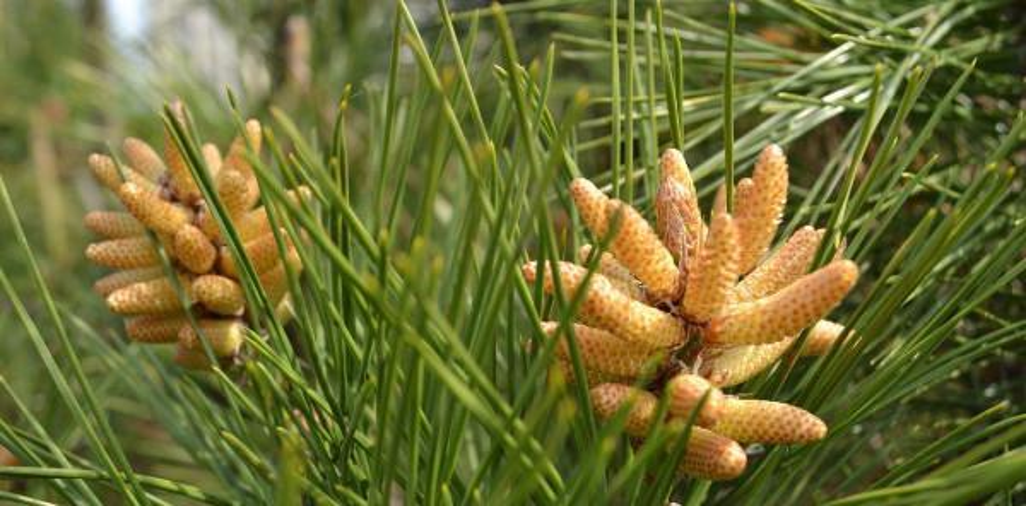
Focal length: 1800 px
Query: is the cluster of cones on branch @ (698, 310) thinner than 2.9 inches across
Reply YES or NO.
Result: YES
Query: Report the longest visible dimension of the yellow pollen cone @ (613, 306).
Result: Best guess, 1.0 inches.
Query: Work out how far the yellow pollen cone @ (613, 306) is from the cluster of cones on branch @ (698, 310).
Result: Somewhere around 0.7 inches.
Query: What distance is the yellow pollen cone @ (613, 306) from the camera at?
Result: About 10.0 inches.
